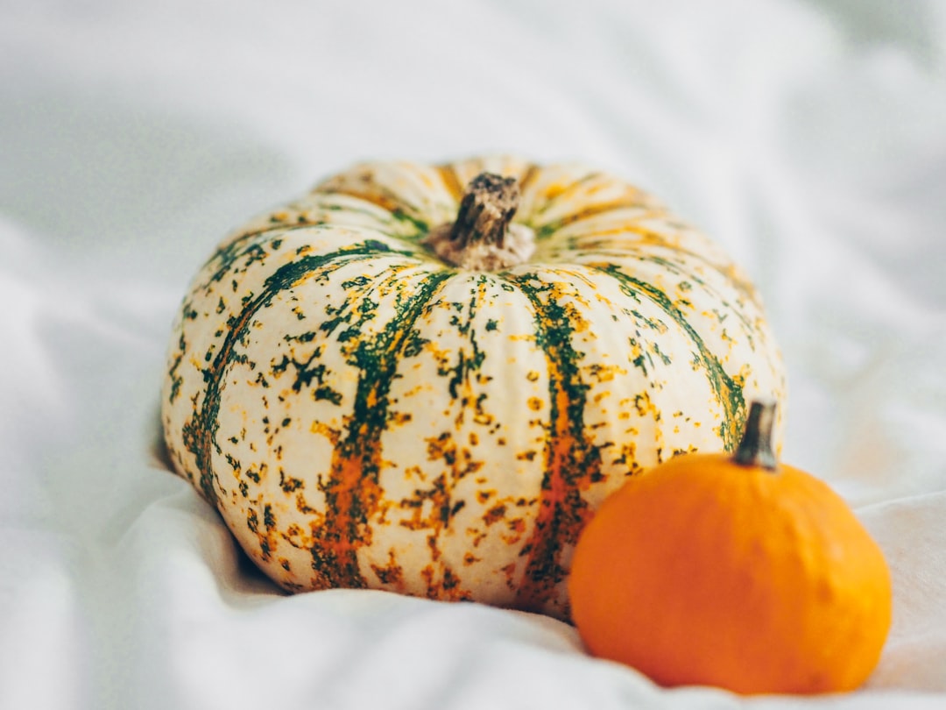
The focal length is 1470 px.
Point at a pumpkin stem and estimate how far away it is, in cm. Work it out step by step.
Location: (484, 227)
Endpoints: (457, 265), (517, 184)
Apparent span = √((517 - 457)² + (265 - 184)²) = 101 px
Real span ≈ 2.8 cm
Depth = focal length · real span / apparent span = 1470 · 2.8 / 101 = 40.8 cm
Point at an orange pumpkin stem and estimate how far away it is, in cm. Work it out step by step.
Location: (758, 437)
Endpoints: (755, 465), (763, 401)
Apparent span = √((763 - 755)² + (465 - 401)²) = 64 px
Real span ≈ 1.5 cm
Depth = focal length · real span / apparent span = 1470 · 1.5 / 64 = 34.5 cm
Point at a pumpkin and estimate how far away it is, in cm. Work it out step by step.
Location: (455, 374)
Endpoints: (166, 436), (758, 308)
Apparent span = √((758 - 166)² + (436 - 308)²) = 606 px
Real span ≈ 15.1 cm
Depth = focal length · real span / apparent span = 1470 · 15.1 / 606 = 36.6 cm
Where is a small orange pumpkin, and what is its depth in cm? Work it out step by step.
Location: (733, 576)
Endpoints: (577, 550), (889, 601)
Apparent span = √((889 - 577)² + (601 - 550)²) = 316 px
Real span ≈ 6.8 cm
Depth = focal length · real span / apparent span = 1470 · 6.8 / 316 = 31.6 cm
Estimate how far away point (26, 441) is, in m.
0.434
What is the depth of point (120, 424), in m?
0.453
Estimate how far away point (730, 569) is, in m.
0.314
